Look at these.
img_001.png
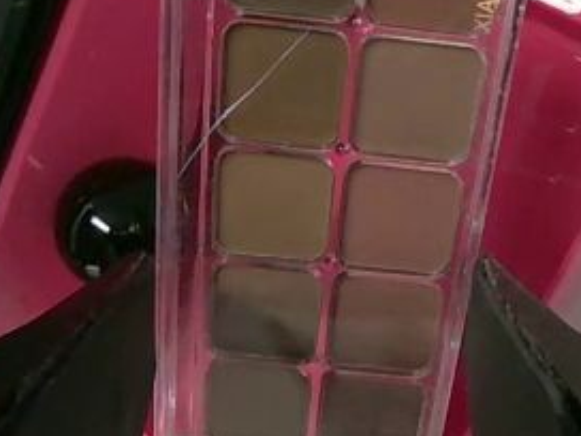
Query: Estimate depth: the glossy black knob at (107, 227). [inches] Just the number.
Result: 7.2
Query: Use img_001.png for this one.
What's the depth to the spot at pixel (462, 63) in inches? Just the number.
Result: 4.7
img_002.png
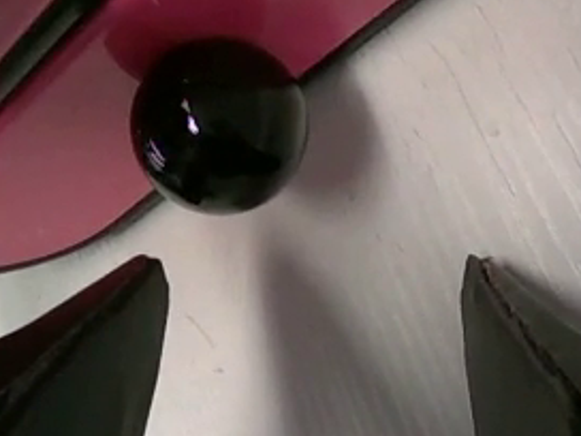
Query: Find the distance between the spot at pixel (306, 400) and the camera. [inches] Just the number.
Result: 6.9
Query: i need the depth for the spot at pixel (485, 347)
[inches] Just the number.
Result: 5.0
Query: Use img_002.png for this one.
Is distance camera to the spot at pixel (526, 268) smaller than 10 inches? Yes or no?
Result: Yes
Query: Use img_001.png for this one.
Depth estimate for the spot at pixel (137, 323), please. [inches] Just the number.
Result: 5.1
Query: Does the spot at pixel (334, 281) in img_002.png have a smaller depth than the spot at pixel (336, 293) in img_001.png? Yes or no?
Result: No
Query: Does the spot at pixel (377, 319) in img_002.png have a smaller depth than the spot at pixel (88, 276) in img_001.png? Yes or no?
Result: Yes
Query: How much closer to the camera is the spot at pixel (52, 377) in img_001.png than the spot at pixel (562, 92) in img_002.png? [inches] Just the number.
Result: 1.7
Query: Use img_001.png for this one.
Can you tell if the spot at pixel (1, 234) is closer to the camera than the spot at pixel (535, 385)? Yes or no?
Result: No
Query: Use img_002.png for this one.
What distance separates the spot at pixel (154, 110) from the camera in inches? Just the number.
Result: 5.4
